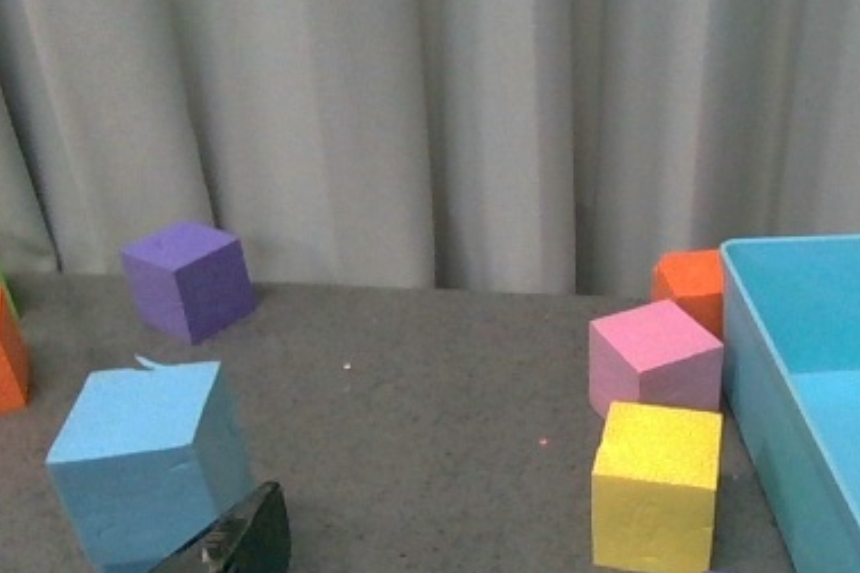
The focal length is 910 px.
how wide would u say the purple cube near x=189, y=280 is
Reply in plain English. About 8.2 centimetres.
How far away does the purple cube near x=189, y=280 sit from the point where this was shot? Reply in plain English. About 62.3 centimetres.
